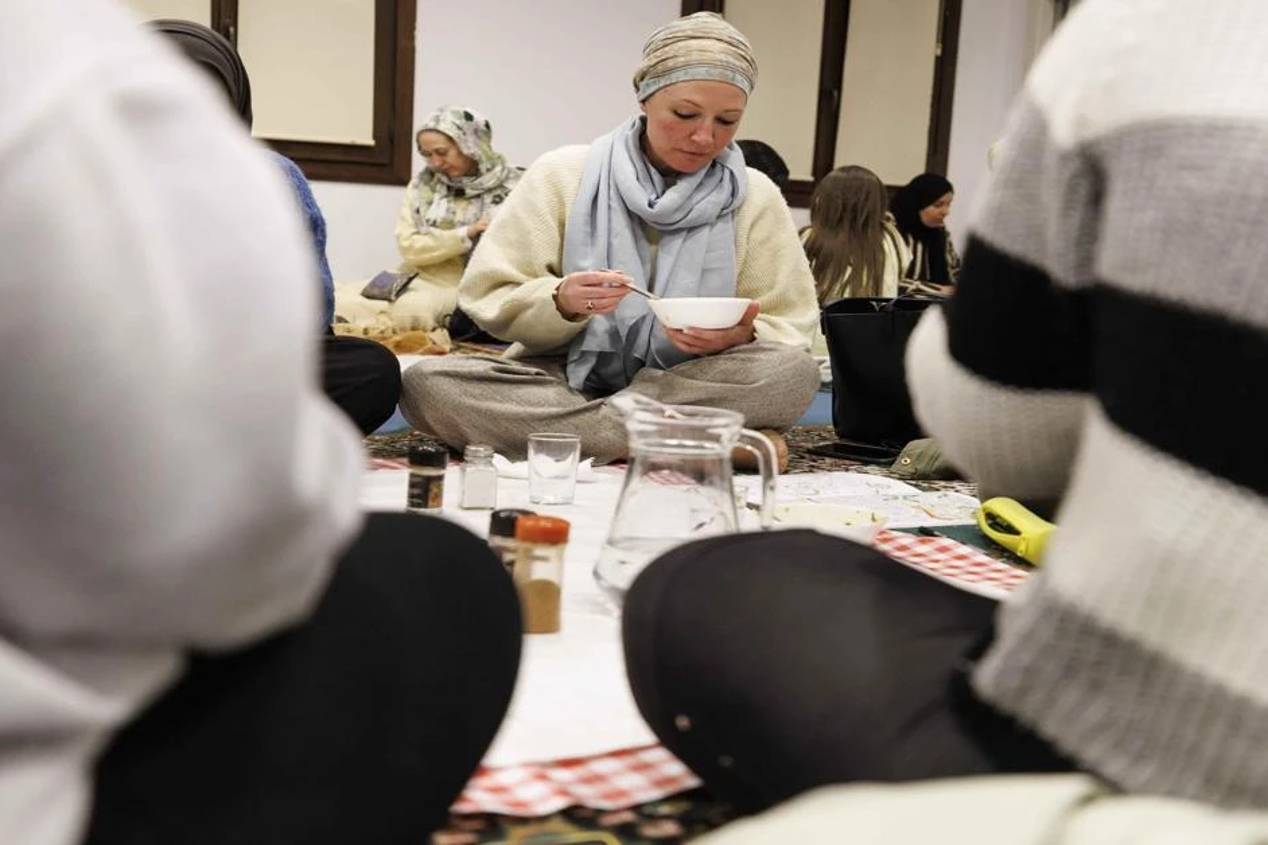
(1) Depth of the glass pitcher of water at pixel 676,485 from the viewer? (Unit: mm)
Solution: 2128 mm
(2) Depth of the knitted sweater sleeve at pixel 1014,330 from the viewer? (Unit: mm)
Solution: 1554 mm
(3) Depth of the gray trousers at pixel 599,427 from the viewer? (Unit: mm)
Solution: 3474 mm
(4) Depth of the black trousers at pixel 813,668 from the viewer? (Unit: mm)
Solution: 1623 mm
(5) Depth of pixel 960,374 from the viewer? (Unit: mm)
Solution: 1606 mm
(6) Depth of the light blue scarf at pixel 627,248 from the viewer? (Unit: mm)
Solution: 3585 mm
